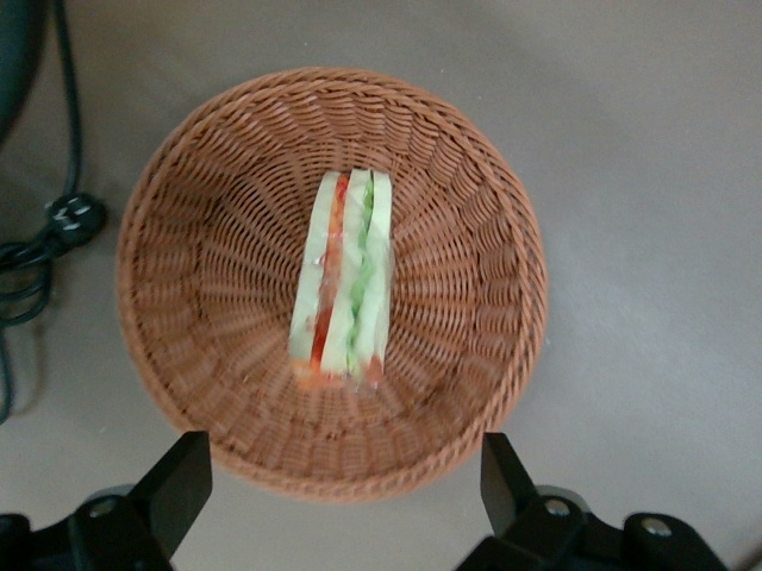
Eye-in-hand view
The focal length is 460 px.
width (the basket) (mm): 293
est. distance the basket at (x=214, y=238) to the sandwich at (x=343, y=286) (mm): 149
